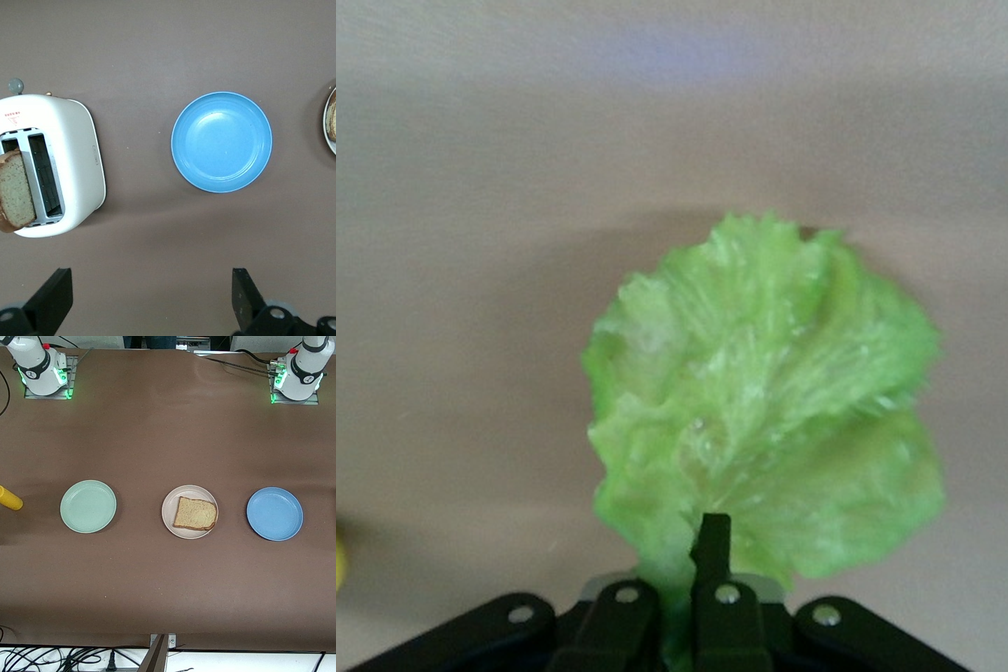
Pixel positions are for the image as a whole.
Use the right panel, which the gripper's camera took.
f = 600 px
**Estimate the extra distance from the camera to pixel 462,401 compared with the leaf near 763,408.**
4.5cm

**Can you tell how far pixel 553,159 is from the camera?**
15.8cm

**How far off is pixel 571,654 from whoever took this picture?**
9.6cm

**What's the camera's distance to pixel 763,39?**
14.0cm

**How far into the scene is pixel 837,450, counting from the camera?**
14.9cm

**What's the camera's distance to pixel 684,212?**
16.0cm

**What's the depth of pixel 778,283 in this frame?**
15.2cm

